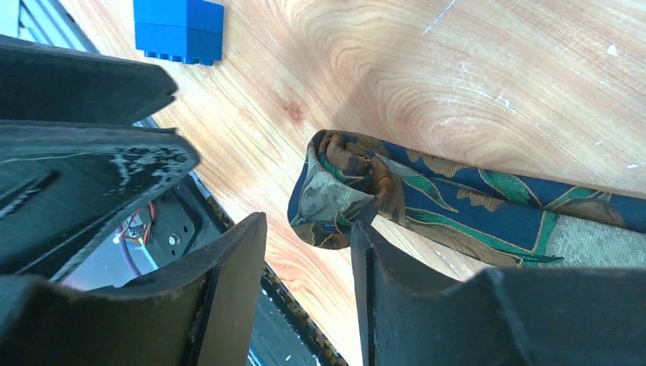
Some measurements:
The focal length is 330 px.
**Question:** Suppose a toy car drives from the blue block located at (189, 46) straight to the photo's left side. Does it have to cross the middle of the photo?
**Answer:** No.

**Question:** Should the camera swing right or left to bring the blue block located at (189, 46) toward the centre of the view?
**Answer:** Left.

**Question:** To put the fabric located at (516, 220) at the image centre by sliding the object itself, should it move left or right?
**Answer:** Left.

